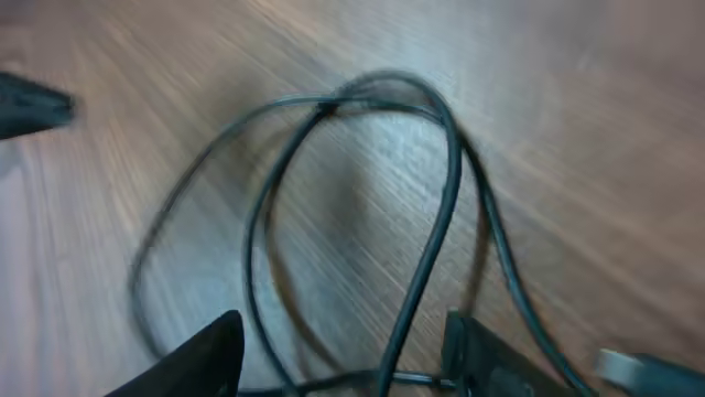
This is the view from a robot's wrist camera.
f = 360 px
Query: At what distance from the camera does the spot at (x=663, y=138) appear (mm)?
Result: It's roughly 99 millimeters from the lens.
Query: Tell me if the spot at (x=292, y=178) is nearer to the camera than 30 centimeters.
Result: yes
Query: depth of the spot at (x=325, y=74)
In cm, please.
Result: Looks like 16.7 centimeters.
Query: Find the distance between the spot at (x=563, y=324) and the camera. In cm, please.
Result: Depth: 9.9 centimeters.
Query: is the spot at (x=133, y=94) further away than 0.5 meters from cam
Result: no
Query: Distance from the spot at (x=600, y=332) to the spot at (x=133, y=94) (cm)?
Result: ~29.0 centimeters
